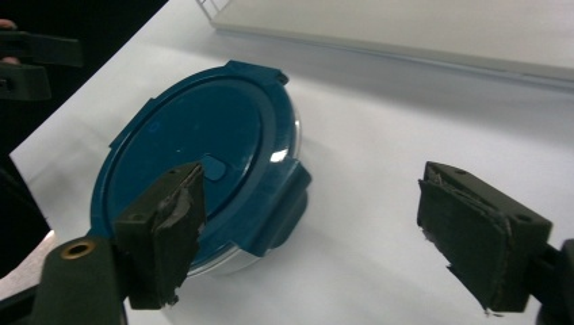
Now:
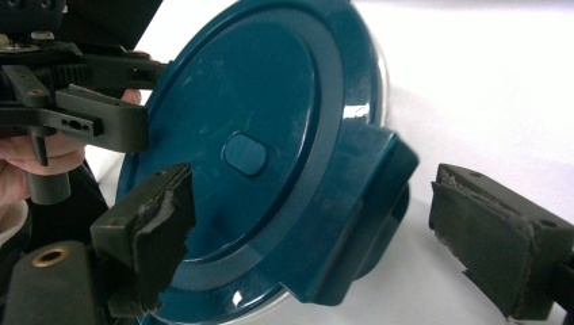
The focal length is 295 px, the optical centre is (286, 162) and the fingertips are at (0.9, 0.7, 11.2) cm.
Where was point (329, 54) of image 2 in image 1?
[267, 114]
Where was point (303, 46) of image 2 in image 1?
[253, 107]
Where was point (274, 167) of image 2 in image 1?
[230, 176]
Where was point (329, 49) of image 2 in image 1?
[268, 111]
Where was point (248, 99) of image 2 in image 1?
[214, 133]
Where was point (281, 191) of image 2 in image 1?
[232, 190]
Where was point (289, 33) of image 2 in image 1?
[245, 97]
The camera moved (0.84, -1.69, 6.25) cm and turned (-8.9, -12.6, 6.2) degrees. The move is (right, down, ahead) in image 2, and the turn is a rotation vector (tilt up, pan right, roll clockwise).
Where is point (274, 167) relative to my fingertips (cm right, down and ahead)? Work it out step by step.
Match in image 1: (230, 176)
Lens distortion: small
With the camera's turn undone = (230, 176) rotated by (8.9, 12.6, -6.2) degrees = (295, 133)
Parallax in y = 133 - 167 = -34 px
Pixels from centre = 133 - 162 = -29 px
Depth = (focal length · move down - pixels from centre · move ahead) / parallax = (295 · (-1.69) - (-29) · 6.25) / (-34) = (-498.55 - (-181.25)) / (-34) = -317.3 / (-34) = 9.3 cm
Right of the camera = (x - centre x) · depth / focal length = (274 - 286) · 9.3 / 295 = -0.4 cm
Down from the camera = (y - centre y) · depth / focal length = (167 - 162) · 9.3 / 295 = 0.2 cm
Offset = (right, down, depth) - fingertips = (-0.4, 0.2, 9.3) - (0.9, 0.7, 11.2) = (-1.3, -0.5, -1.9) cm
Between the fingers? maybe
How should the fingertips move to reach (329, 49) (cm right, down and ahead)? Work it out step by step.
Match in image 1: (268, 111)
Lens distortion: small, but the parallax is too slight for a reliable depth
Depth ≈ 10.1 cm
Right of the camera = (x - centre x) · depth / focal length = (329 - 286) · 10.1 / 295 = 1.5 cm
Down from the camera = (y - centre y) · depth / focal length = (49 - 162) · 10.1 / 295 = -3.9 cm
Offset = (right, down, depth) - fingertips = (1.5, -3.9, 10.1) - (0.9, 0.7, 11.2) = (0.6, -4.6, -1.1) cm
Between the fingers? no
